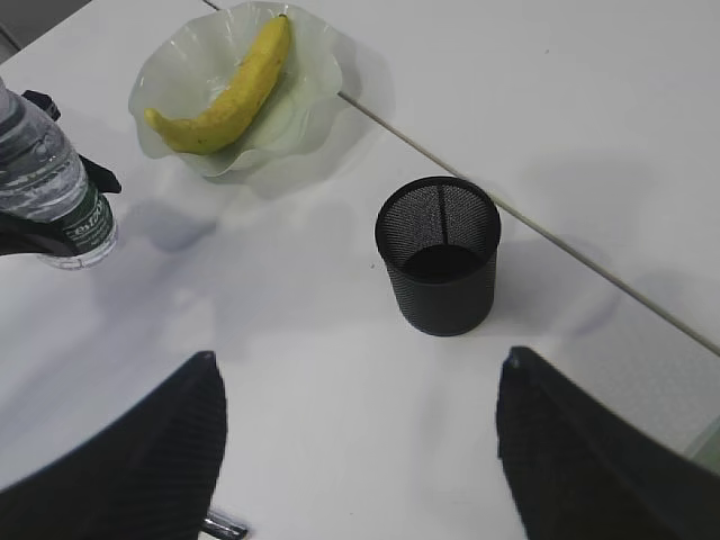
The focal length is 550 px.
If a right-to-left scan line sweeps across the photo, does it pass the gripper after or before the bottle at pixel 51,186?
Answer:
before
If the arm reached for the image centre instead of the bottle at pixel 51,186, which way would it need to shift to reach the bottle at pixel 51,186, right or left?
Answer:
left
